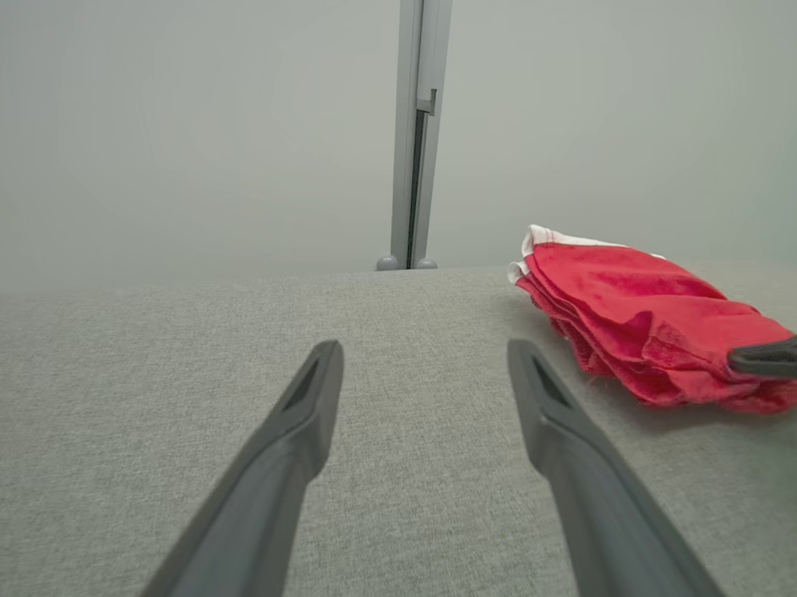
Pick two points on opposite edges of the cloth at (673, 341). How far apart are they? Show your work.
True span ≈ 18.6 cm
Opposite edges: (523, 258), (790, 406)
Span in pixels = √((790 − 523)² + (406 − 258)²) = 305 px
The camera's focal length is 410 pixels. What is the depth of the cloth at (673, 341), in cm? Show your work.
Distance = focal length × true span ÷ span in pixels = 410 × 18.6 ÷ 305 = 25.0 cm
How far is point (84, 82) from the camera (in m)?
0.485
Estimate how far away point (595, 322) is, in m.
0.253
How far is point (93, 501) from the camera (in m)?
0.169
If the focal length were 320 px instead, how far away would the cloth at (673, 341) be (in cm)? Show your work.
Distance = focal length × true span ÷ span in pixels = 320 × 18.6 ÷ 305 = 19.5 cm
